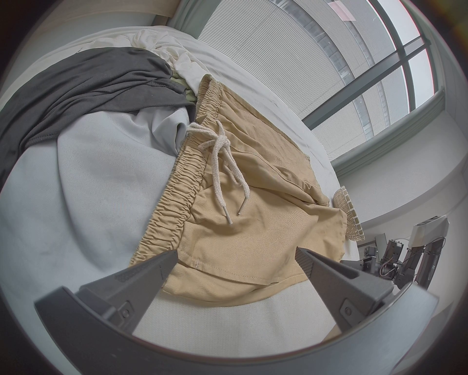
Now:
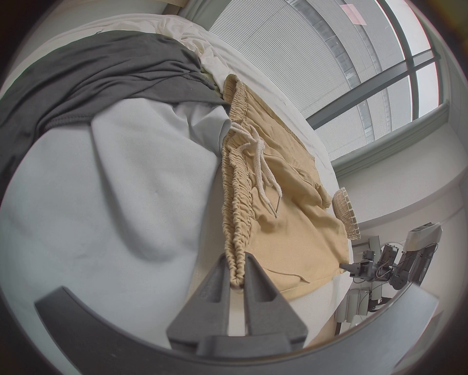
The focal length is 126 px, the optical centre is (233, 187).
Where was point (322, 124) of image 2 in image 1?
[319, 124]
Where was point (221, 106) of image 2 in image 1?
[183, 107]
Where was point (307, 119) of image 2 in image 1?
[303, 120]
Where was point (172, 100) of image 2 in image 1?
[131, 109]
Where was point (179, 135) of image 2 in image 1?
[134, 142]
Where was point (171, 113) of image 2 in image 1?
[129, 121]
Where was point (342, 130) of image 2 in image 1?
[340, 128]
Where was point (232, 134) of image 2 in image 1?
[192, 135]
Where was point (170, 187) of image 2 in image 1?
[119, 194]
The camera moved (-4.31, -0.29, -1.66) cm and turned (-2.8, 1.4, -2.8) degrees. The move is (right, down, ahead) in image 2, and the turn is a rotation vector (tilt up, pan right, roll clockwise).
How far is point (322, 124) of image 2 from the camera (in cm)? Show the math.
In image 1: (319, 124)
Lens distortion: too large to triangulate
Estimated depth ~ 110.7 cm
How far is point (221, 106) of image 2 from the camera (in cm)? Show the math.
In image 1: (183, 107)
Lens distortion: too large to triangulate
Estimated depth ~ 13.8 cm
